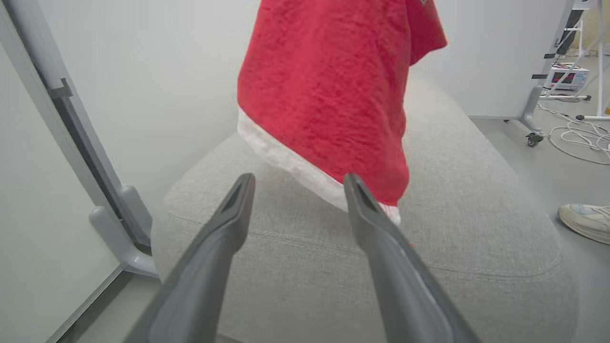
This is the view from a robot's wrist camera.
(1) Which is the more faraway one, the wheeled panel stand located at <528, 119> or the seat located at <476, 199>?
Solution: wheeled panel stand
